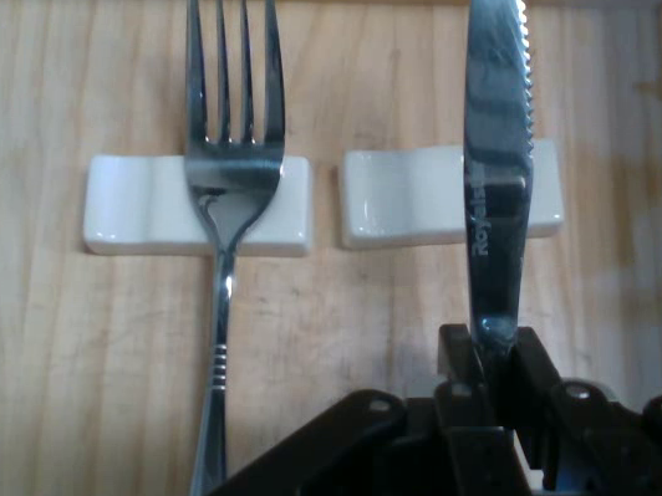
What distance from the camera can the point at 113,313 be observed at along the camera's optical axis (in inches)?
10.31

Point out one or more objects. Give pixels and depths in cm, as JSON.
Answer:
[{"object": "steel knife", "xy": [497, 162], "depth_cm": 16.0}, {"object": "fork", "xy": [229, 172], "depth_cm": 25.0}]

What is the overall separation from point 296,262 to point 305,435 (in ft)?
0.464

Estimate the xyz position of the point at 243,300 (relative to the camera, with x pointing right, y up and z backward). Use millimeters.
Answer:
(-30, -18, -263)

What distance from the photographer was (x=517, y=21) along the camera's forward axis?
0.152 metres

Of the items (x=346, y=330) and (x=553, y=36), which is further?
(x=553, y=36)

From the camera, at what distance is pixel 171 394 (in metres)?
0.255

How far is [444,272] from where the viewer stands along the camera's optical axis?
0.264 metres

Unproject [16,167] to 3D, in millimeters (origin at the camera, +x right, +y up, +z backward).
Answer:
(-112, 29, -275)

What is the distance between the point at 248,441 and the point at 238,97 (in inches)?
4.59

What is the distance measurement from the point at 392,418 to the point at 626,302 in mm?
159

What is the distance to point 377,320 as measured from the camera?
0.855 ft

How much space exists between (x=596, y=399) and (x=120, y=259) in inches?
7.11

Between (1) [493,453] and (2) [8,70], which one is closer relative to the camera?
(1) [493,453]

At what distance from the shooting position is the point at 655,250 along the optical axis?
265mm

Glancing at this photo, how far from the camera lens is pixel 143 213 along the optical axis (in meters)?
0.253

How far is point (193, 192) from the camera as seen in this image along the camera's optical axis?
0.251 metres
